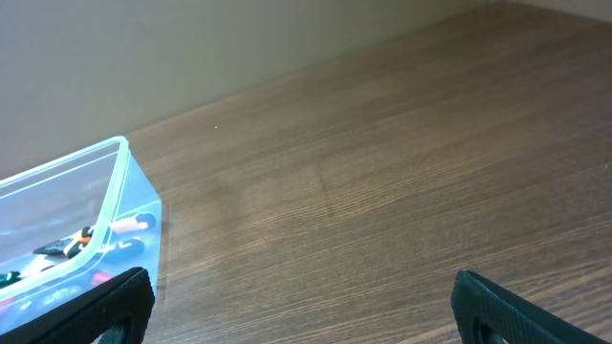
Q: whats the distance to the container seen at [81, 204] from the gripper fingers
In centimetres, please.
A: That's about 38.6 cm.
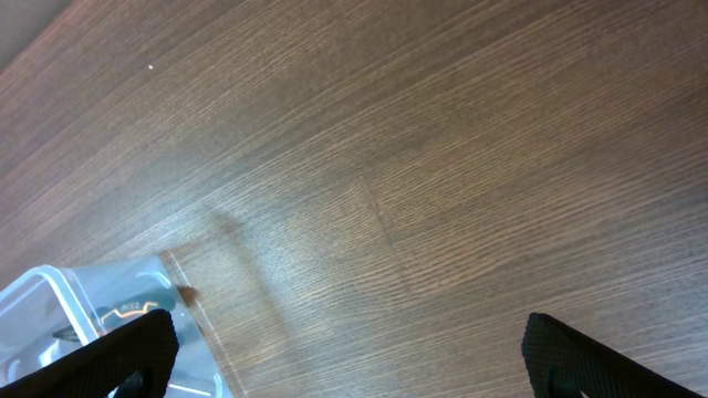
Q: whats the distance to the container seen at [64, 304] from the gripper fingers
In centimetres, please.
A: That's about 23.1 cm.
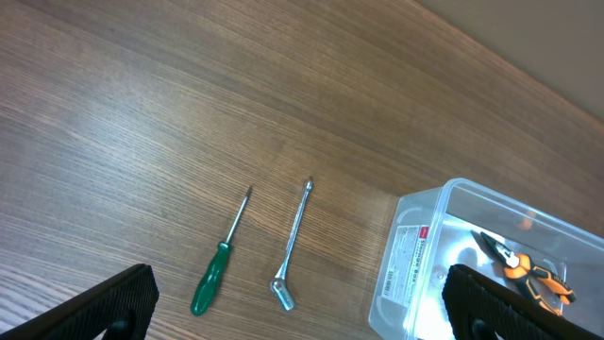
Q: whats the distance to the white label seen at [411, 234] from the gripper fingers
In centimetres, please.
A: That's about 25.3 cm.
